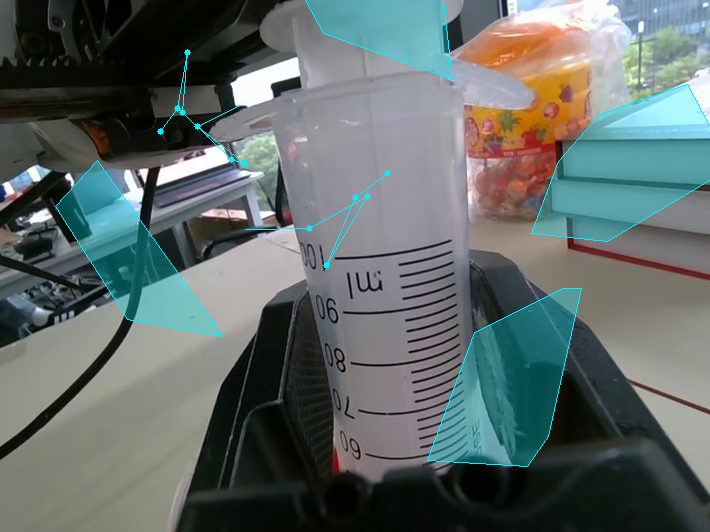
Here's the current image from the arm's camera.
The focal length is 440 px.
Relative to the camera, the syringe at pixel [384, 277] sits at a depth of 7.5 centimetres.
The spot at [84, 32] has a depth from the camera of 10.0 centimetres.
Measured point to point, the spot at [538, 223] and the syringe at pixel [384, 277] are 43.3 centimetres apart.
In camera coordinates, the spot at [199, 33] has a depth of 8.1 centimetres.
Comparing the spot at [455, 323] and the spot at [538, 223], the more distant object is the spot at [538, 223].
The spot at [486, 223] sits 49.1 centimetres from the camera.
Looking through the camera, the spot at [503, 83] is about 7.7 centimetres away.
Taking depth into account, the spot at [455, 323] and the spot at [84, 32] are 10.6 centimetres apart.
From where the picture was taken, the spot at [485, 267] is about 8.1 centimetres away.
